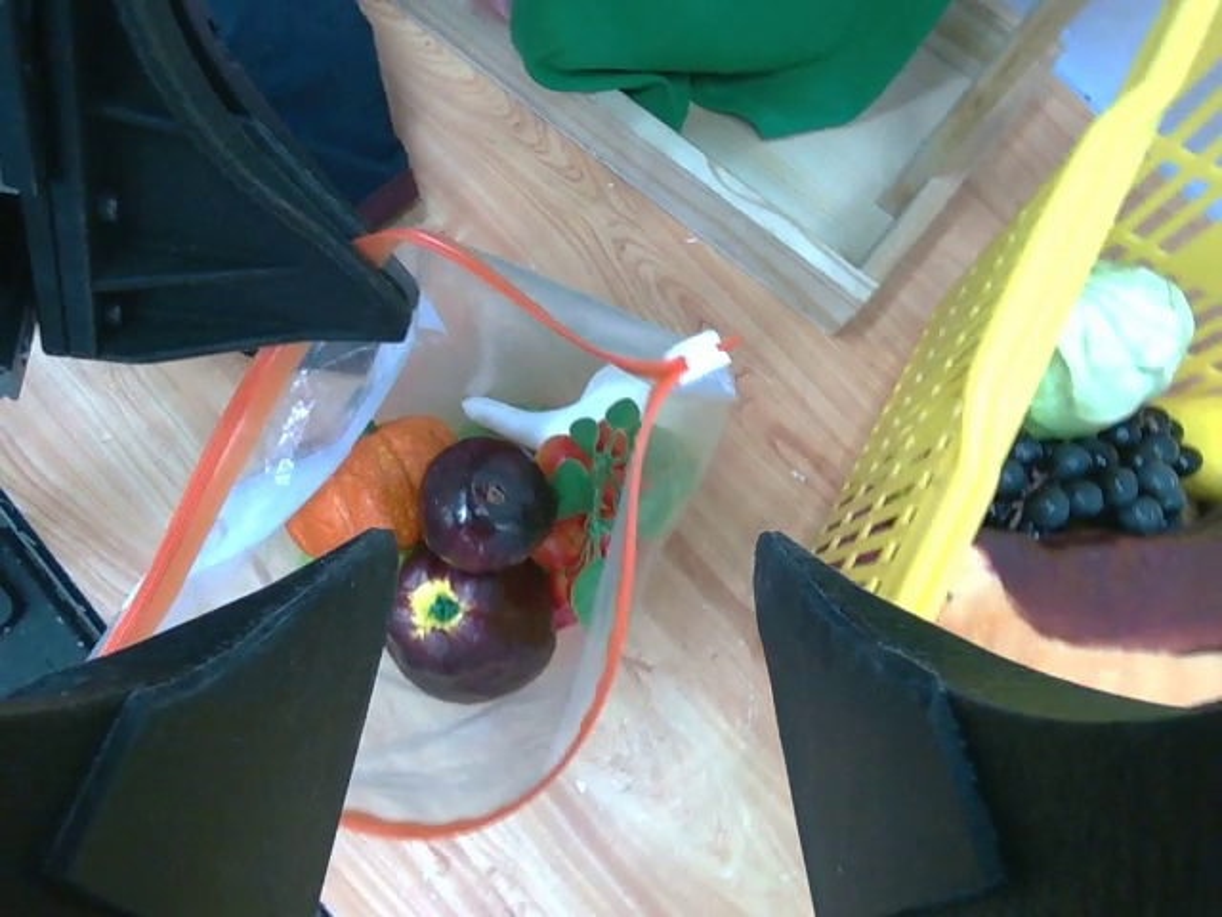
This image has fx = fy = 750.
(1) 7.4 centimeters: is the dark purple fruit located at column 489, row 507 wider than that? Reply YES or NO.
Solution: NO
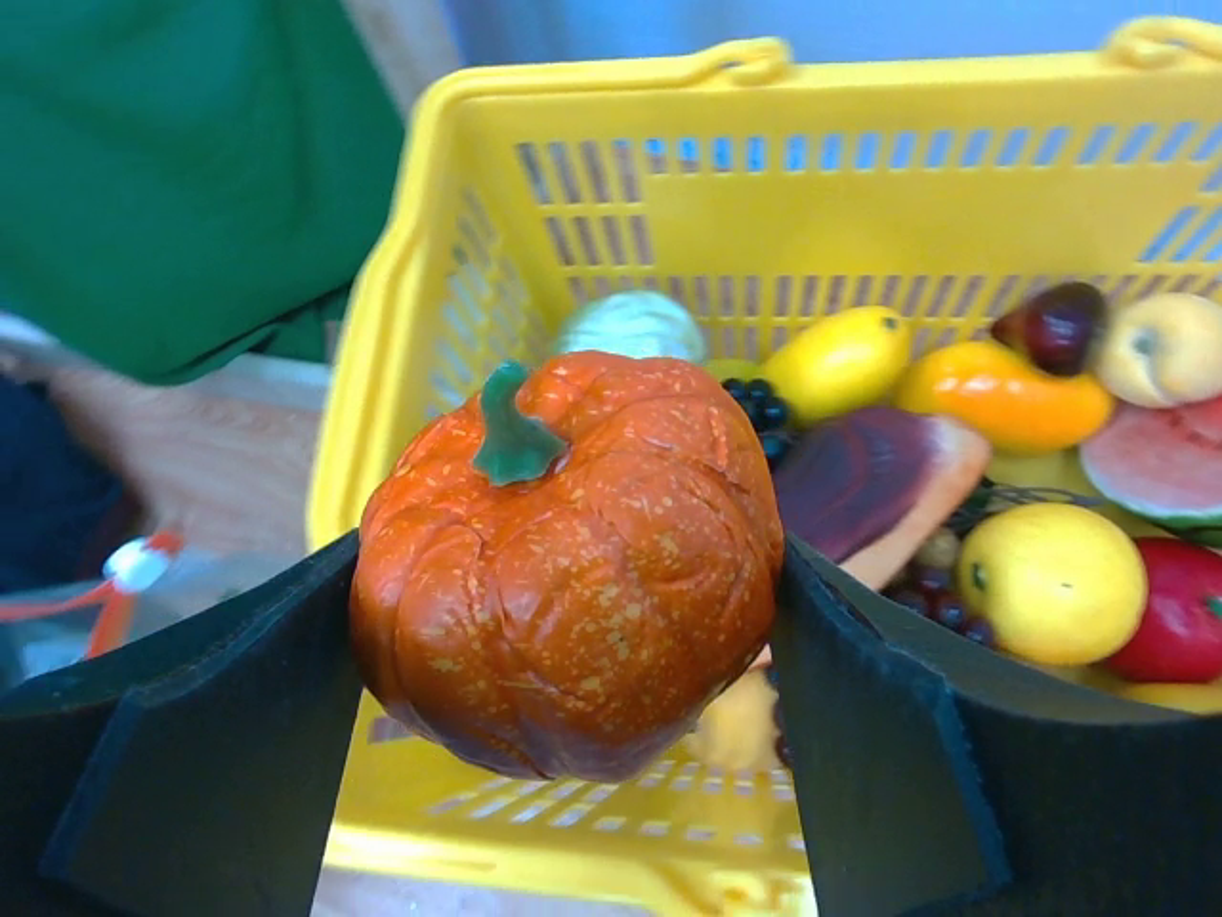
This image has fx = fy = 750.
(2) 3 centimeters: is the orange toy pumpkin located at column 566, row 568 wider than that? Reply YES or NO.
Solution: YES
